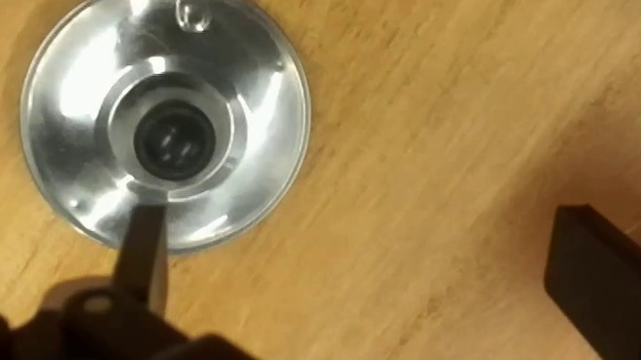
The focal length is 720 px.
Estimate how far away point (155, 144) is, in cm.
22.0
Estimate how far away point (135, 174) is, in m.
0.224
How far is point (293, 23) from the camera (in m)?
0.240
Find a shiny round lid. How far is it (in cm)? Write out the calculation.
Location: (166, 102)
Edge pixels: (20, 115), (308, 115)
Apparent size = 308 − 20 = 288 px
True size ≈ 9.4 cm
Depth = focal length × true size ÷ apparent size = 720 × 9.4 ÷ 288 = 23.5 cm
